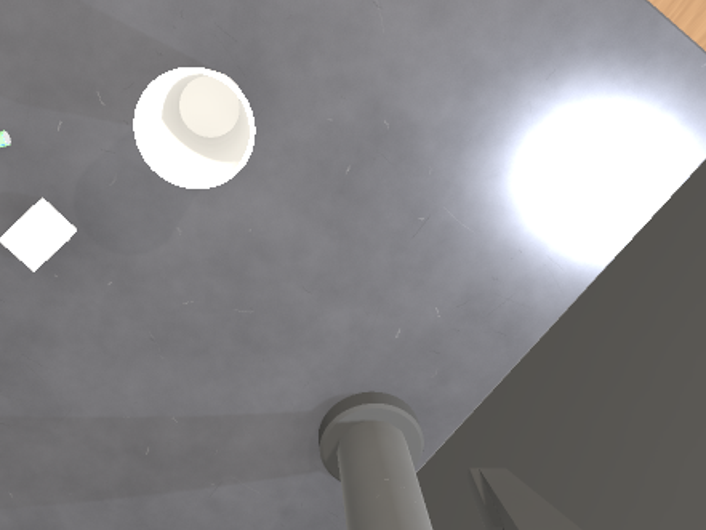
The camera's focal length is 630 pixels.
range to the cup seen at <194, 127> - 17 inches.
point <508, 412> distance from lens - 32 inches.
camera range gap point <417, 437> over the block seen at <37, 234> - 4 inches.
